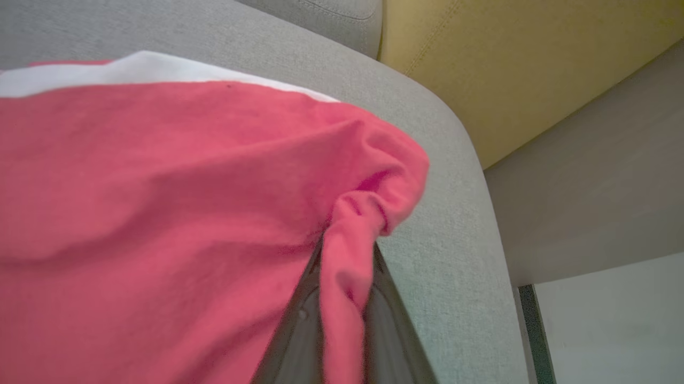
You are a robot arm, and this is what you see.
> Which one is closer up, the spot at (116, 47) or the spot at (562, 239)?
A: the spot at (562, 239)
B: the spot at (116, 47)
B: the spot at (116, 47)
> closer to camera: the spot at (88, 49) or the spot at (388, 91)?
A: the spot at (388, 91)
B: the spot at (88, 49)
B: the spot at (88, 49)
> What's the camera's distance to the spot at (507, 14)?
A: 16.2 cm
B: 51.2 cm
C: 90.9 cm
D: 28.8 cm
D: 28.8 cm
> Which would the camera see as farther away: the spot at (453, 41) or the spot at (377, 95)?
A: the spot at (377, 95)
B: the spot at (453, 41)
B: the spot at (453, 41)
